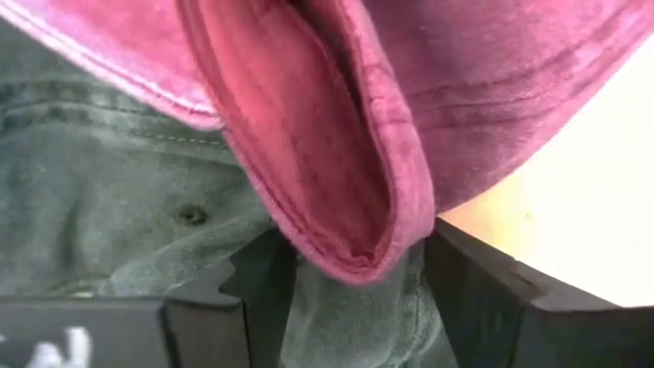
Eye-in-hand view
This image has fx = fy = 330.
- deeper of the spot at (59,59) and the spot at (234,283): The spot at (59,59).
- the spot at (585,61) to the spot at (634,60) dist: 1.5 cm.
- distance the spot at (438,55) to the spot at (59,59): 11.2 cm.
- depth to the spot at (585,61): 9.2 cm.
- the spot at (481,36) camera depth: 9.5 cm.
